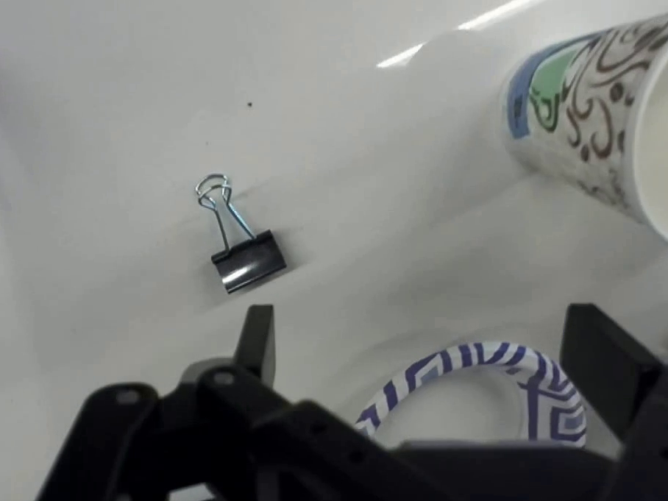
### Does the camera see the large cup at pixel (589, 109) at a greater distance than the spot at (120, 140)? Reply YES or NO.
NO

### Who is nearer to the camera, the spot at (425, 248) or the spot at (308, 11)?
the spot at (308, 11)

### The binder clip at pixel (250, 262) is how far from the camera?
267 millimetres

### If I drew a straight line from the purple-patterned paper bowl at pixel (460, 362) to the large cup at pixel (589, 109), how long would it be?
141 millimetres

